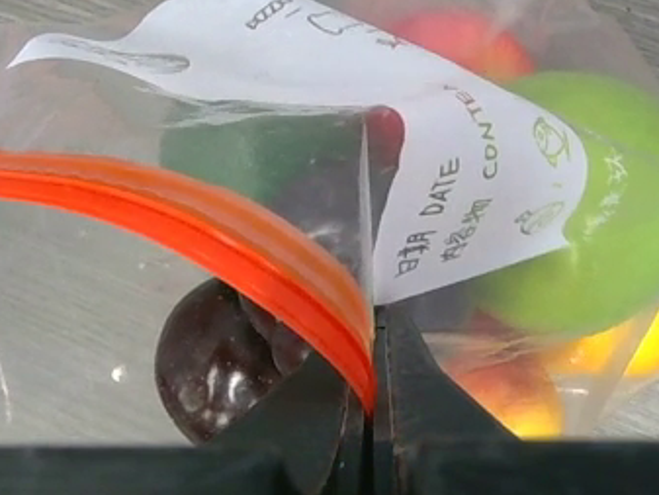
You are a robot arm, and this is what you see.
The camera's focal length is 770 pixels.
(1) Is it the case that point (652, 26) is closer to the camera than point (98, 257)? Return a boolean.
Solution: true
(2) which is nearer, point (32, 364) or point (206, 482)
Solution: point (206, 482)
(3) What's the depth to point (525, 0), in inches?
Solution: ~12.1 inches
